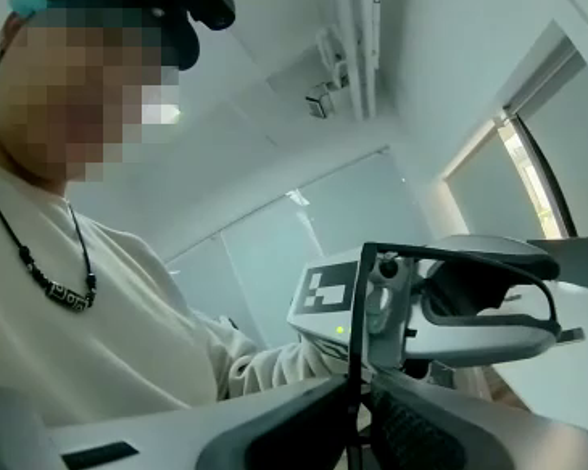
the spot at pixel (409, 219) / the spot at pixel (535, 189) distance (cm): 155
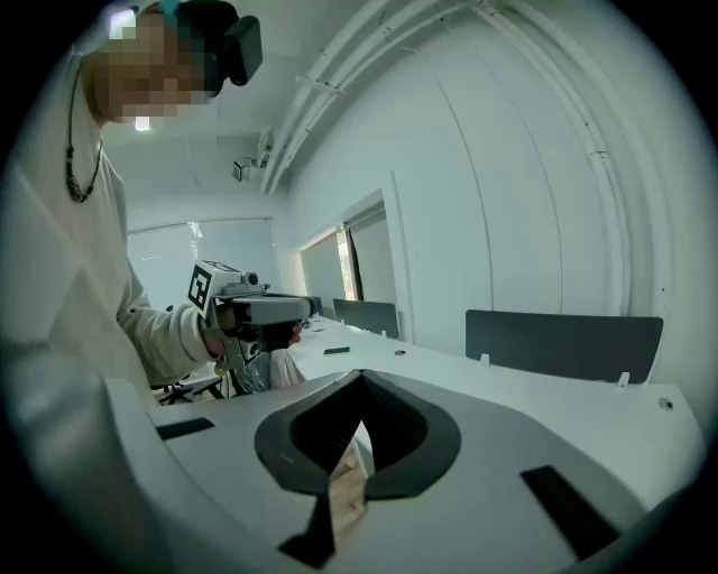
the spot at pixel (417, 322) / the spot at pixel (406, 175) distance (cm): 91
